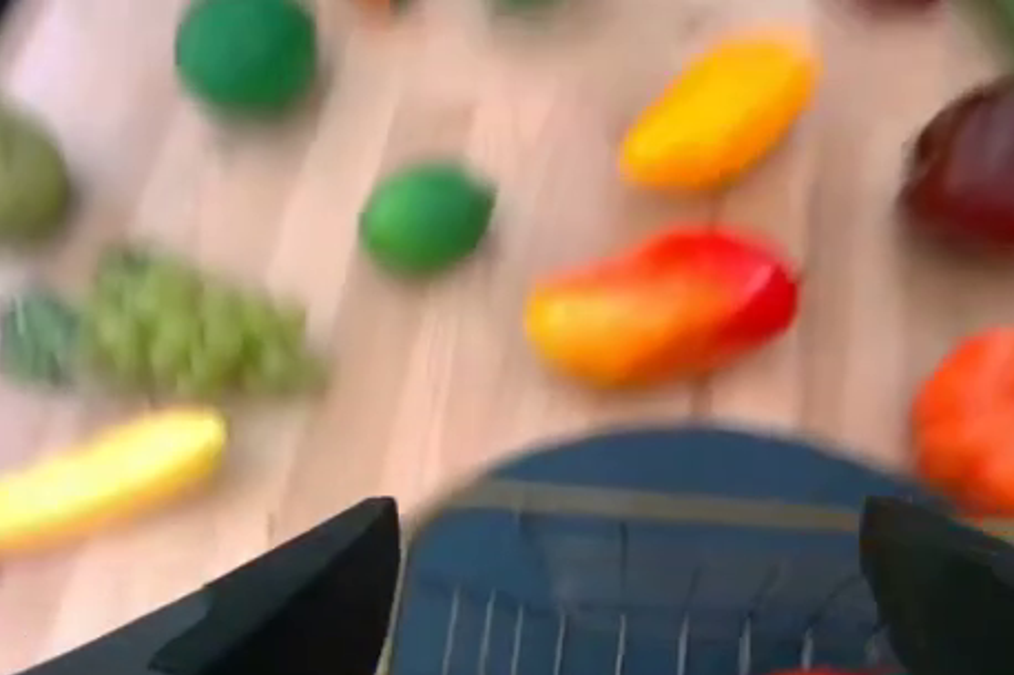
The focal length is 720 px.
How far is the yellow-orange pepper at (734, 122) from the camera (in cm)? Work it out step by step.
True size ≈ 5.4 cm
Opposite edges: (683, 74), (765, 152)
Size in the image = √((765 − 683)² + (152 − 74)²) = 113 px
Distance = focal length × true size ÷ size in the image = 720 × 5.4 ÷ 113 = 34.4 cm
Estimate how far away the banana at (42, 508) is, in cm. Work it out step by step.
True size ≈ 3.6 cm
Opposite edges: (31, 468), (52, 543)
Size in the image = √((52 − 31)² + (543 − 468)²) = 78 px
Distance = focal length × true size ÷ size in the image = 720 × 3.6 ÷ 78 = 33.2 cm
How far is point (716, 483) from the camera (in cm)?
32.1
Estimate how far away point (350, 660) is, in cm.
8.7
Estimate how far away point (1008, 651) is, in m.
0.075
